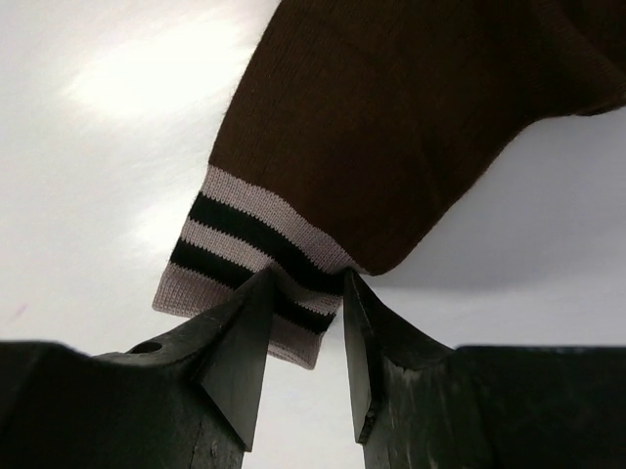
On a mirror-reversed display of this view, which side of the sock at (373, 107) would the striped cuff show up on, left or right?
right

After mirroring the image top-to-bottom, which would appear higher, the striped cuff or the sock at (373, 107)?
the striped cuff

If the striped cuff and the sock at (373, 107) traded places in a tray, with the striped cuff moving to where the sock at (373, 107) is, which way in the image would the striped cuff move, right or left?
right

